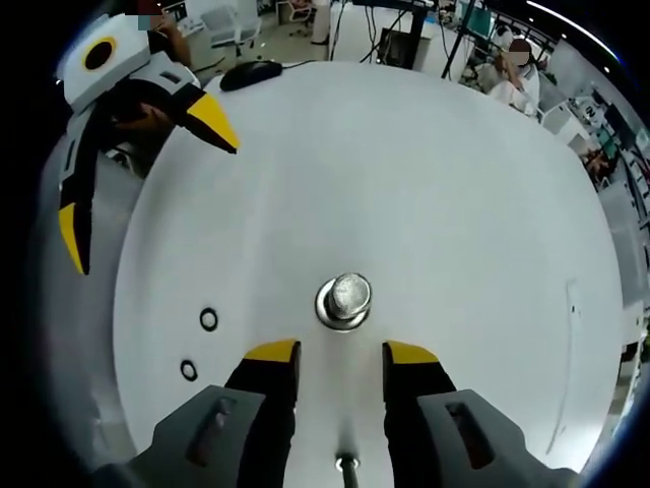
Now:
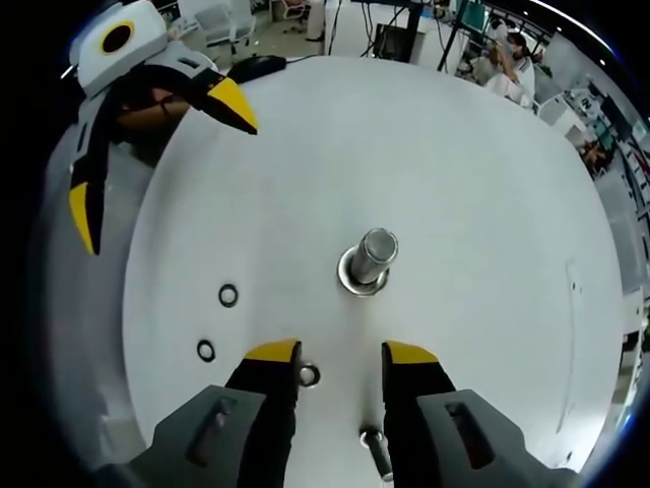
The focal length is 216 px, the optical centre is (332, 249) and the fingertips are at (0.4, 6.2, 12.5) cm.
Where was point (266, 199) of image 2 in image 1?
[251, 220]
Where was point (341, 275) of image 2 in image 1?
[320, 308]
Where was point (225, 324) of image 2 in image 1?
[207, 347]
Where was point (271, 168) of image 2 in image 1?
[258, 186]
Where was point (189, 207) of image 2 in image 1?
[175, 224]
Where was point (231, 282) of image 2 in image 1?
[211, 306]
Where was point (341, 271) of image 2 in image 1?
[320, 305]
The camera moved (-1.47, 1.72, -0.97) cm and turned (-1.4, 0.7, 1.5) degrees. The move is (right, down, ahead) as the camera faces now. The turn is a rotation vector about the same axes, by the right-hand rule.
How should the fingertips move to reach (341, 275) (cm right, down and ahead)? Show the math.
Match in image 1: (320, 308)
Lens distortion: small
Without the rotation = (320, 308) rotated by (1.4, -0.7, -1.5) degrees = (319, 303)
Parallax in y = 303 - 275 = 28 px
Pixels from centre = 303 - 249 = 54 px
Depth = (focal length × move down - pixels from centre × move ahead) / parallax = (216 × 1.72 - 54 × (-0.97)) / 28 = (371.52 - (-52.38)) / 28 = 423.9 / 28 = 15.1 cm
Right of the camera = (x - centre x) × depth / focal length = (341 - 332) × 15.1 / 216 = 0.6 cm
Down from the camera = (y - centre y) × depth / focal length = (275 - 249) × 15.1 / 216 = 1.8 cm
Offset = (right, down, depth) - fingertips = (0.6, 1.8, 15.1) - (0.4, 6.2, 12.5) = (0.2, -4.4, 2.6) cm
Between the fingers? no
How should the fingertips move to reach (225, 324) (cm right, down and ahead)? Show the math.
Match in image 1: (207, 347)
Lens distortion: too large to triangulate
Estimated depth ≈ 14.6 cm
Right of the camera ≈ -8.3 cm
Down from the camera ≈ 5.9 cm
Offset = (right, down, depth) - fingertips = (-8.3, 5.9, 14.6) - (0.4, 6.2, 12.5) = (-8.7, -0.3, 2.1) cm
Between the fingers? no
